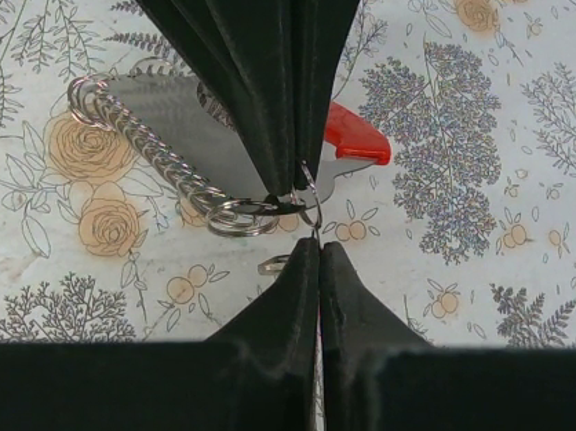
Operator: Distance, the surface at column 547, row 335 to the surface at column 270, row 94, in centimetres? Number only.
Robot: 23.3
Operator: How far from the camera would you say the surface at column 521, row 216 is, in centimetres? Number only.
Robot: 29.6
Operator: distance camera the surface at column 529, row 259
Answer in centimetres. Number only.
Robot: 29.1
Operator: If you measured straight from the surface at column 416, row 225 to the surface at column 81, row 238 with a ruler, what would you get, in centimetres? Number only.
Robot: 16.2
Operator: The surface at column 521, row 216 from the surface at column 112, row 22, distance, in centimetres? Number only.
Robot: 24.1
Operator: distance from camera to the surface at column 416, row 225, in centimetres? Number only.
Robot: 28.1
